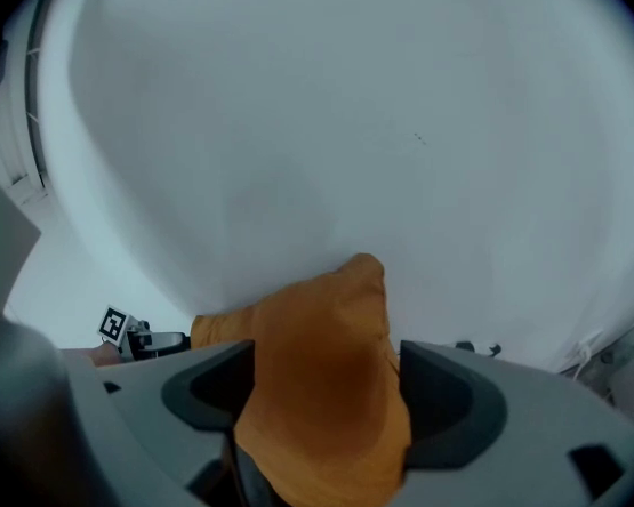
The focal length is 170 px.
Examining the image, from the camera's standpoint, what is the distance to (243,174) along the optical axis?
116 millimetres

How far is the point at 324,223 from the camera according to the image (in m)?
0.122

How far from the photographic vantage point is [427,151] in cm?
7.8

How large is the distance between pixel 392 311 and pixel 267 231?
13.5cm

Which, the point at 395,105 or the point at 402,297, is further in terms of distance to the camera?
the point at 402,297

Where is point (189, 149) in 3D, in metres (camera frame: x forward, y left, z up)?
(0.113, 0.107, 0.087)

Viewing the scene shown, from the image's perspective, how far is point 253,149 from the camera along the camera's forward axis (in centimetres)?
10.4

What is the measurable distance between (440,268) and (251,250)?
6.24 inches

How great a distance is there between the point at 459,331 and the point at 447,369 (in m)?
0.149

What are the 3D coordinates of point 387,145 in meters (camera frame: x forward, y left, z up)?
(0.084, -0.039, 0.061)

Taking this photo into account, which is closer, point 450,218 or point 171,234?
point 450,218

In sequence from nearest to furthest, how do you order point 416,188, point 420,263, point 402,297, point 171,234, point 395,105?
point 395,105
point 416,188
point 420,263
point 402,297
point 171,234

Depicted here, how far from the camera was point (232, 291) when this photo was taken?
205mm

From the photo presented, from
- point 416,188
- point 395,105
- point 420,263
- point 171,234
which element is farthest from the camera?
point 171,234

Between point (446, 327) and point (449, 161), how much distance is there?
0.156 metres

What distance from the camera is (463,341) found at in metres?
0.153

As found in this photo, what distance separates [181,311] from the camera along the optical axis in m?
0.353

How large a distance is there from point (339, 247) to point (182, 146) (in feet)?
0.520

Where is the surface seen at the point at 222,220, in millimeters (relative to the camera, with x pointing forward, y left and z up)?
(145, 86, 30)

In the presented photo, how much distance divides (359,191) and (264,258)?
100mm

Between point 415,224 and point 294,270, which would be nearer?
point 415,224

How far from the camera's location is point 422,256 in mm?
113

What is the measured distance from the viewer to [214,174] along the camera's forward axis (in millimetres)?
122
